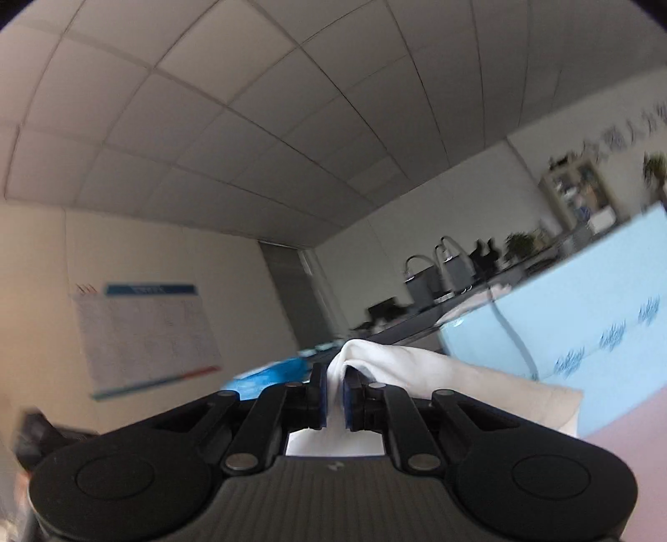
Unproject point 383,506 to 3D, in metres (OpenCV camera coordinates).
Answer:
(0.009, 0.038, 0.046)

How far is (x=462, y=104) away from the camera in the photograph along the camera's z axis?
8.438 ft

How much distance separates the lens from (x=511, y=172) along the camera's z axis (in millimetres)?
3434

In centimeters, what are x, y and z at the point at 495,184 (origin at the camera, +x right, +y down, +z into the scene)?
(219.2, -145.8, 354.9)

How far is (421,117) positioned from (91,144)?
2.818 metres

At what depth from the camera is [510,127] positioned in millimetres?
3149

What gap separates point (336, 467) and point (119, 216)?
111.76 inches

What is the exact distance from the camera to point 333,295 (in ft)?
14.867

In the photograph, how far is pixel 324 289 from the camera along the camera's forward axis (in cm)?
451.4

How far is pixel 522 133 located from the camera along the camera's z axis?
3227 millimetres

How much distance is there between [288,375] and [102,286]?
81.37 inches

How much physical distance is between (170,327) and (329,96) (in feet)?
7.138

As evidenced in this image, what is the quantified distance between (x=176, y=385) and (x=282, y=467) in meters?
2.425

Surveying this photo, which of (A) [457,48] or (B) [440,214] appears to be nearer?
(A) [457,48]

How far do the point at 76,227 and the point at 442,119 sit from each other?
3.541 meters

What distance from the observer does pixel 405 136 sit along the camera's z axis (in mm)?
2865

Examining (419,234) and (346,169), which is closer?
(346,169)

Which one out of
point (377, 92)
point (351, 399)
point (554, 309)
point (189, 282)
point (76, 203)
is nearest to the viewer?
point (351, 399)

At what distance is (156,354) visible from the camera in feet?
6.755

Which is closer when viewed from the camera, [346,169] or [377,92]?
[377,92]

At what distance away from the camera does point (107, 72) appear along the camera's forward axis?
1012 mm

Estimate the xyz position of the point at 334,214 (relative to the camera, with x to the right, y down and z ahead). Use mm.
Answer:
(44, -1004, 3852)

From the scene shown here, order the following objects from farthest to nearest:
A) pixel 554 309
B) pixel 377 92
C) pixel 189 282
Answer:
1. pixel 189 282
2. pixel 377 92
3. pixel 554 309
